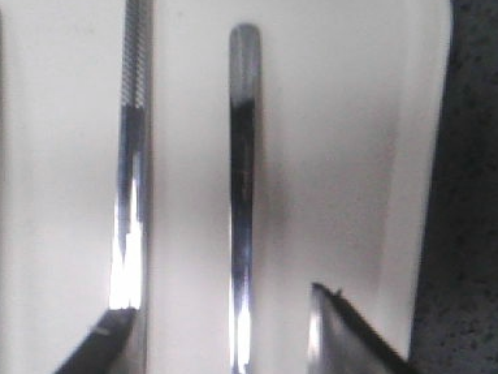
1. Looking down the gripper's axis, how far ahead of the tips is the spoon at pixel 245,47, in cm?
10.1
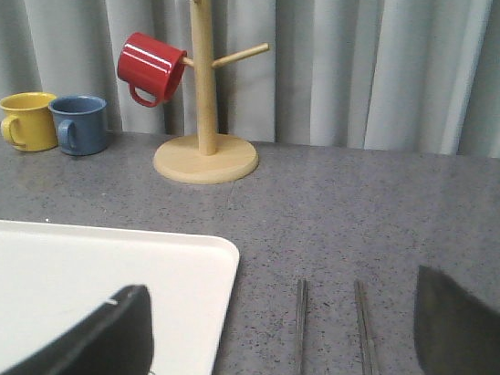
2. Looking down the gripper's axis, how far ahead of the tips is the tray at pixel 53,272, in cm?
27.7
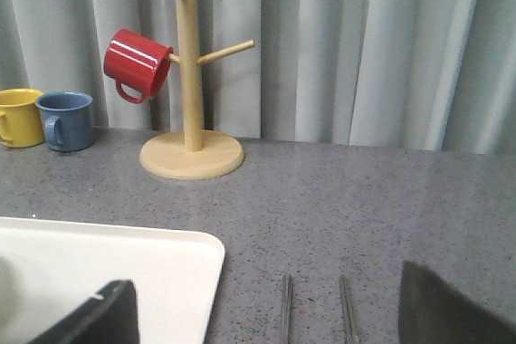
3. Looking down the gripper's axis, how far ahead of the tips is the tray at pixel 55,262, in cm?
28.3
